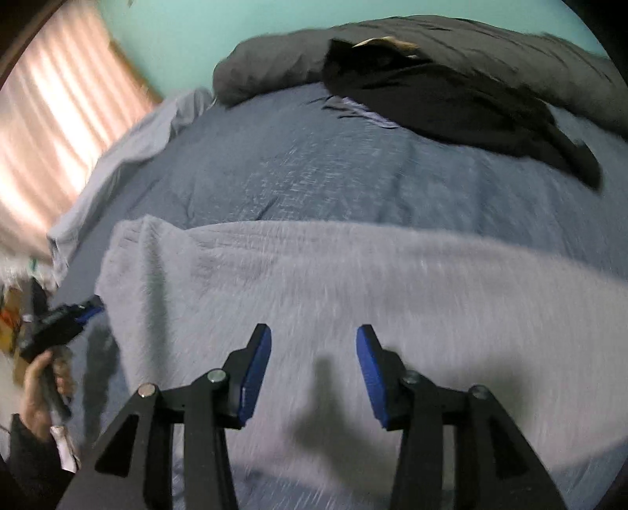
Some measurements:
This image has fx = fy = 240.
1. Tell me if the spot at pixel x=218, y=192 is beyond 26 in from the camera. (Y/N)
N
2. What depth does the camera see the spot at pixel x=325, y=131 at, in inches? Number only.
15.0
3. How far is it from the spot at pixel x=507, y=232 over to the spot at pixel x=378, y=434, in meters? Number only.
0.215
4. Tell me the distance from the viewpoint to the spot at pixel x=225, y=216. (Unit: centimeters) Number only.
32.8
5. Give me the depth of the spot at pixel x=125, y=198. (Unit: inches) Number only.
24.8
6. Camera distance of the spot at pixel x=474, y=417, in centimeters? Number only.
5.0
